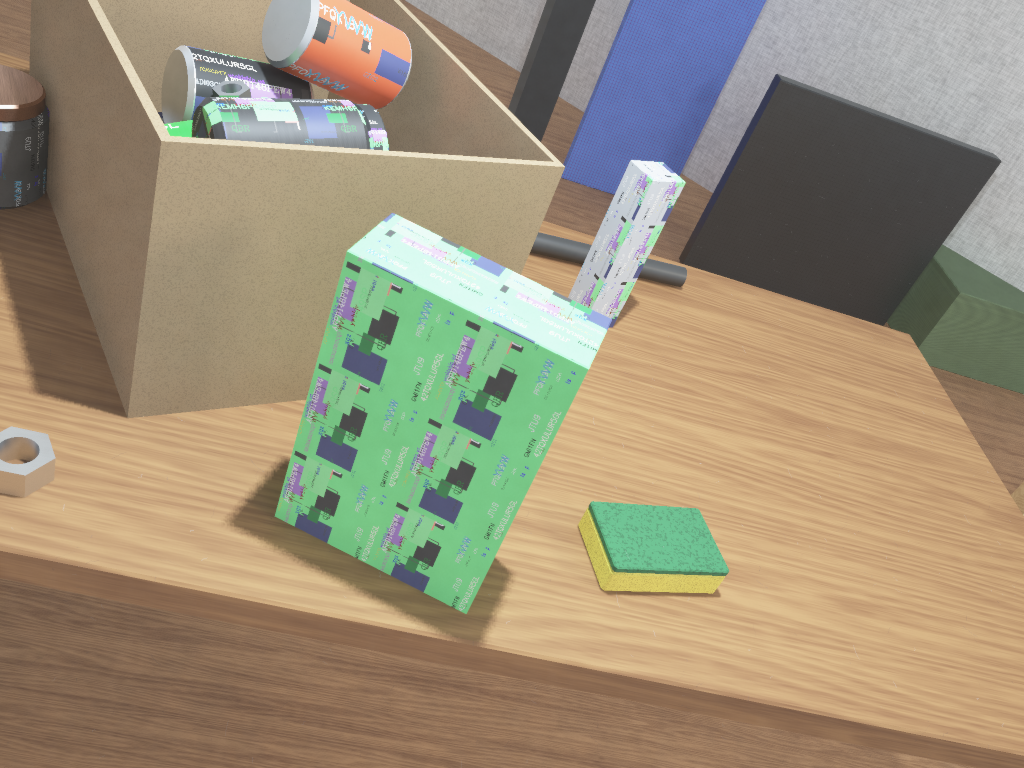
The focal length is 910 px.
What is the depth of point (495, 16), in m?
4.448
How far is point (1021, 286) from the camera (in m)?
3.492
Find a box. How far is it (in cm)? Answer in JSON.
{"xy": [626, 237], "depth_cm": 89.2}
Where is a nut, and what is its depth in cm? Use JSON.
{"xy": [30, 471], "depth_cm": 56.5}
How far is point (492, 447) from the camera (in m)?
0.541
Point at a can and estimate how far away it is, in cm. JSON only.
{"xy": [338, 49], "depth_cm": 74.7}
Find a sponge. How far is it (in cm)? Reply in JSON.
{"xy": [651, 548], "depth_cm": 69.2}
